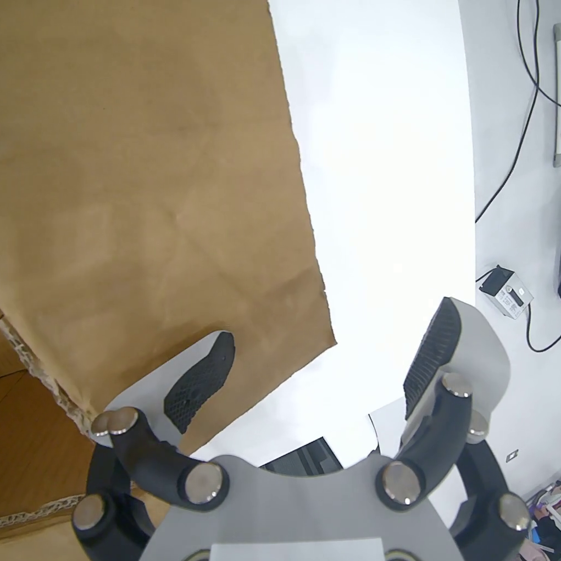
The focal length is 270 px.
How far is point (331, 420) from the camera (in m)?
0.365
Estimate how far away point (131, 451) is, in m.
0.070
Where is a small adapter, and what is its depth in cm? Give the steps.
Location: (507, 291)
Edge pixels: (493, 304), (519, 278)
Span in pixels = √((519 - 493)² + (304 - 278)²) = 37 px
Real span ≈ 14.7 cm
Distance from the camera = focal length × real span / span in pixels = 270 × 14.7 / 37 = 107.3 cm
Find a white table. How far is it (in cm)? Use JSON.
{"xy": [388, 164], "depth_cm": 24.3}
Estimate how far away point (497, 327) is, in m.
1.165
